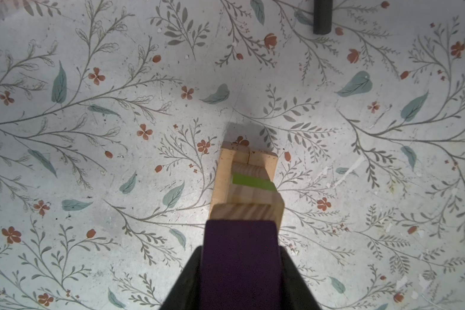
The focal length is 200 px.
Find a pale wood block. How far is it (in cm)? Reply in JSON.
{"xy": [262, 158], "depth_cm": 17.1}
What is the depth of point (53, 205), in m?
0.206
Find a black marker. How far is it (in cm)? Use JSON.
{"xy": [325, 1], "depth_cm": 16.5}
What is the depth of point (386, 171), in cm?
20.4
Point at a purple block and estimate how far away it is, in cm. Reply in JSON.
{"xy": [240, 268], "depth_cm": 7.0}
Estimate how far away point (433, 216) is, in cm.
21.3
